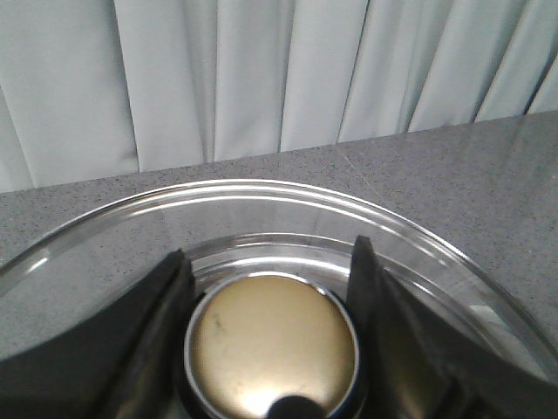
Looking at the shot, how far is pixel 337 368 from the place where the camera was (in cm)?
9.4

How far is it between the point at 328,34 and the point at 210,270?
1.301ft

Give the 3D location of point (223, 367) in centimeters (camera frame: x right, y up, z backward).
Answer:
(-1.2, -3.8, -9.2)

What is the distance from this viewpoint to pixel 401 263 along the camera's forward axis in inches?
7.70

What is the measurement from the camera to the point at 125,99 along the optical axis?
1.539 ft

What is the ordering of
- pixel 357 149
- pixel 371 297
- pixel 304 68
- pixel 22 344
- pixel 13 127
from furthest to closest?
pixel 357 149 > pixel 304 68 > pixel 13 127 > pixel 22 344 > pixel 371 297

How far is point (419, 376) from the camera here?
0.080 metres

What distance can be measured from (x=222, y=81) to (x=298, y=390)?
1.479ft

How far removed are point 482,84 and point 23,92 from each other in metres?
0.629

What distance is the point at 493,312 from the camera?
0.175m

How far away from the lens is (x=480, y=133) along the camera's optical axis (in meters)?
0.693

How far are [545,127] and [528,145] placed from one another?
0.092m

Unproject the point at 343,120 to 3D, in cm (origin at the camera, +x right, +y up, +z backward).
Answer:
(9.3, 10.0, -61.8)

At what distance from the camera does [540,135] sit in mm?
704

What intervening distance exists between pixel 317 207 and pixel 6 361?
151 millimetres

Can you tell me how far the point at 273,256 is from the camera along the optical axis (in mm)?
207

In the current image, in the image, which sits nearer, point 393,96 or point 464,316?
point 464,316

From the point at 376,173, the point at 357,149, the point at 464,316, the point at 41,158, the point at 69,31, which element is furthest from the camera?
the point at 357,149

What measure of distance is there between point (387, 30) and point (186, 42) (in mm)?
259

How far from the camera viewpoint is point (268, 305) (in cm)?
10.4

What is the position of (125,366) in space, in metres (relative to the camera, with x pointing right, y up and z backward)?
(-0.027, -0.030, -0.074)

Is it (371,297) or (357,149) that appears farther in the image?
(357,149)

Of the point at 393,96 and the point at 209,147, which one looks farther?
the point at 393,96
